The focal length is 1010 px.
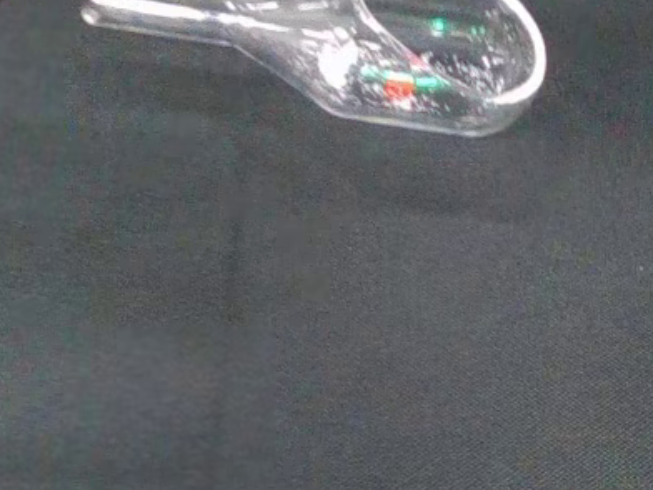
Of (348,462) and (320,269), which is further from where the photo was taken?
(320,269)

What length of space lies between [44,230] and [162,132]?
36 mm

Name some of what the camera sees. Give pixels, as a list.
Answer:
- small clear scoop (402, 44)

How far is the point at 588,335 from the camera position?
0.224 meters

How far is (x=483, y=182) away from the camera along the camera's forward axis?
0.242 meters

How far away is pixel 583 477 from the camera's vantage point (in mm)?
209

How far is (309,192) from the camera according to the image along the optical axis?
240 millimetres

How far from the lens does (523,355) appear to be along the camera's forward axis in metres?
0.222

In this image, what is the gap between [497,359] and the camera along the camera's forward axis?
221mm

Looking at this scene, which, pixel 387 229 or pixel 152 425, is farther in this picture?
pixel 387 229

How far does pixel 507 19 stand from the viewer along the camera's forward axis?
245 mm

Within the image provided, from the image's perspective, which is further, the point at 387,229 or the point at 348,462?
the point at 387,229

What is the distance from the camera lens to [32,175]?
0.789 feet

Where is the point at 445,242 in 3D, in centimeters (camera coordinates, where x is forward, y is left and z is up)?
(23.5, -2.8, 0.1)

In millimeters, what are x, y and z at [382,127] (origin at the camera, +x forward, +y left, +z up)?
(249, -14, 29)

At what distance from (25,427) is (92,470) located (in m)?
0.017

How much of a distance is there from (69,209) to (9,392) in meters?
0.045

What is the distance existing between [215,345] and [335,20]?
8.0 cm
